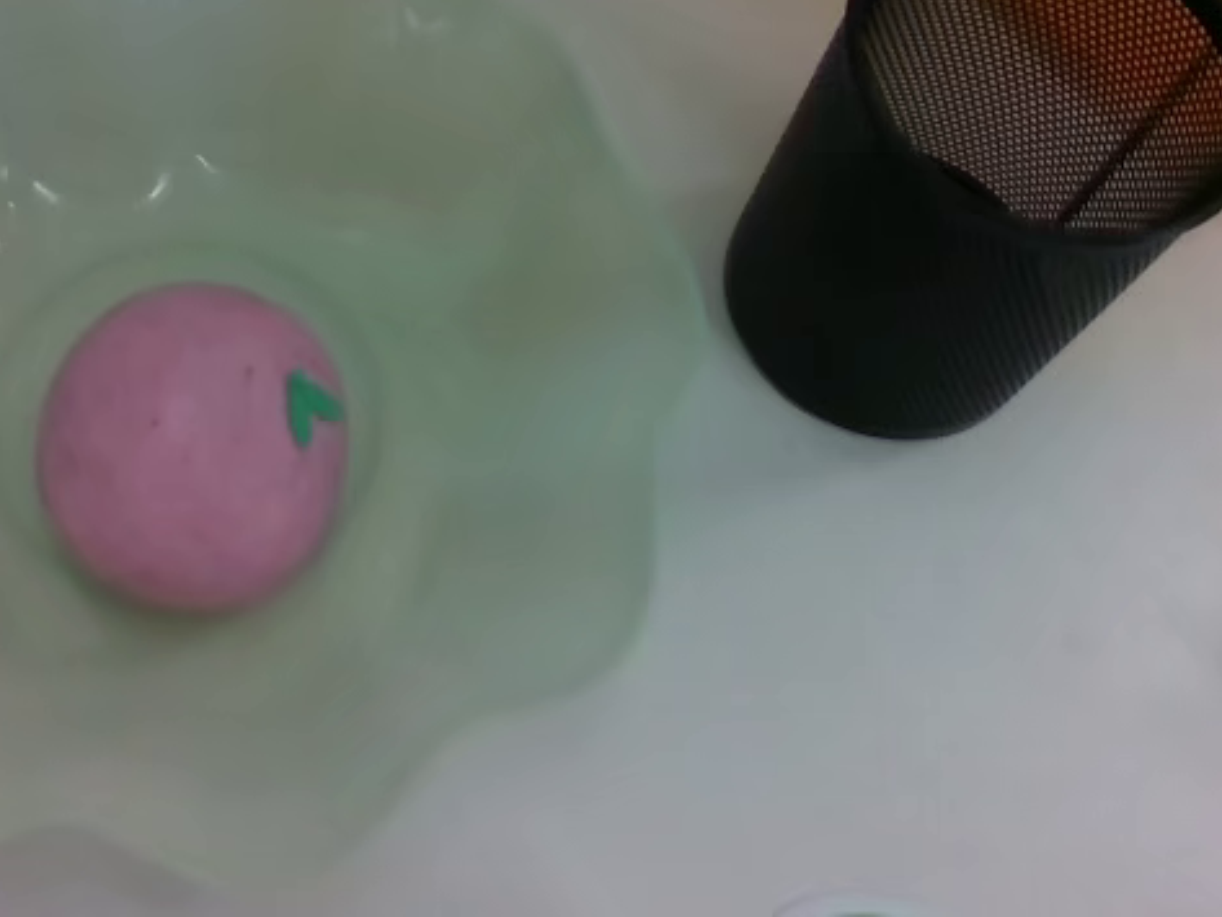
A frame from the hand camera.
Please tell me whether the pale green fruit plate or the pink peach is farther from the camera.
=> the pale green fruit plate
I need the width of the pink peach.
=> 6cm
